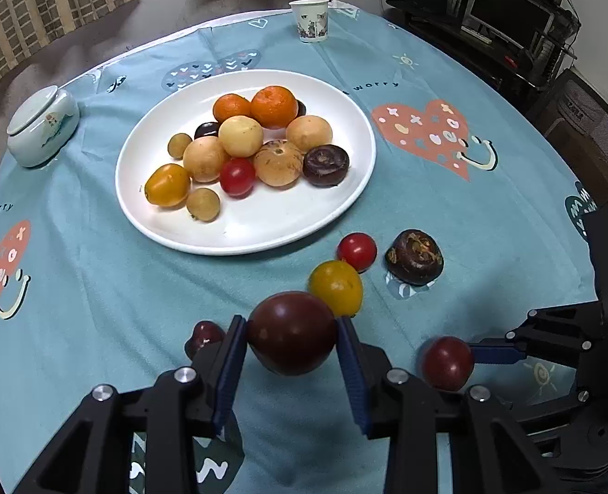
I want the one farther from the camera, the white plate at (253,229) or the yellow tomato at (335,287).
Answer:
The white plate.
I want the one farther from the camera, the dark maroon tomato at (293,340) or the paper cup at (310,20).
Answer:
The paper cup.
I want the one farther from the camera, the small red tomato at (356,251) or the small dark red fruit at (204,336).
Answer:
The small red tomato.
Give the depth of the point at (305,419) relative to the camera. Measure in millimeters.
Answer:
Roughly 167 mm.
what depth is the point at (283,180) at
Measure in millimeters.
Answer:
Roughly 233 mm.
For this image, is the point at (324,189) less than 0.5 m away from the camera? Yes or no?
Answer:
Yes.
